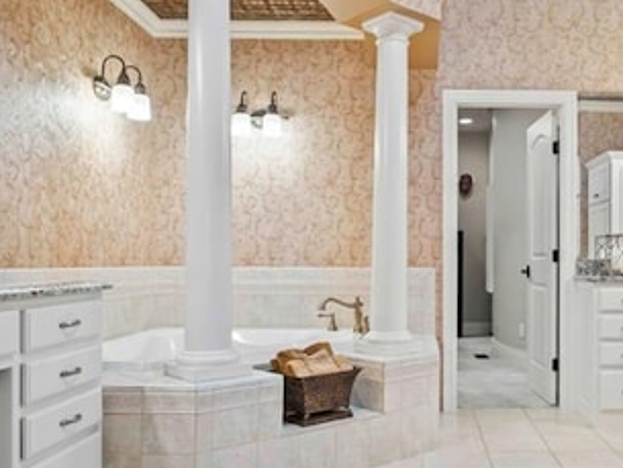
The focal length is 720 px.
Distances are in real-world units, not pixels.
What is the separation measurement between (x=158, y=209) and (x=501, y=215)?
11.4 feet

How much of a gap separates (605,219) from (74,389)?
10.7 feet

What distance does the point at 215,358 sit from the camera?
2.91 meters

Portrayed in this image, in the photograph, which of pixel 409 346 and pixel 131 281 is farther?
pixel 131 281

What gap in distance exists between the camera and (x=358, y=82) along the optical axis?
194 inches

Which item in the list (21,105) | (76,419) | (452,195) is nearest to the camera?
(76,419)

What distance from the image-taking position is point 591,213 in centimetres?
442

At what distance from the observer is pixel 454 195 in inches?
179

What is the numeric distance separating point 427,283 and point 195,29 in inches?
90.1

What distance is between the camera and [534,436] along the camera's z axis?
3.85 metres

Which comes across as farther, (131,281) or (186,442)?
(131,281)

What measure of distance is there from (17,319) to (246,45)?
10.3 feet

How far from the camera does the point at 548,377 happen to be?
4.74 metres

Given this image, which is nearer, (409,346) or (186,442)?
(186,442)

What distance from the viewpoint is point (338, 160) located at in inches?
193

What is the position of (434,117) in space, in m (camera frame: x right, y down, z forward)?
(0.80, -0.76, 4.62)

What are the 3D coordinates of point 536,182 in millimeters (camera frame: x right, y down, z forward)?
(1692, -387, 5211)

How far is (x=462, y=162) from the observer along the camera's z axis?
908cm

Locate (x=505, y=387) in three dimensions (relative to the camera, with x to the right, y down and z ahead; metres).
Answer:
(1.51, 1.20, 5.42)

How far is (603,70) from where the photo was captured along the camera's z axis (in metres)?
4.47

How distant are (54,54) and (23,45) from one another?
11.8 inches

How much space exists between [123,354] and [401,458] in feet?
5.34

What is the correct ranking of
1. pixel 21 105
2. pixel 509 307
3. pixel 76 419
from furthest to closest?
1. pixel 509 307
2. pixel 21 105
3. pixel 76 419
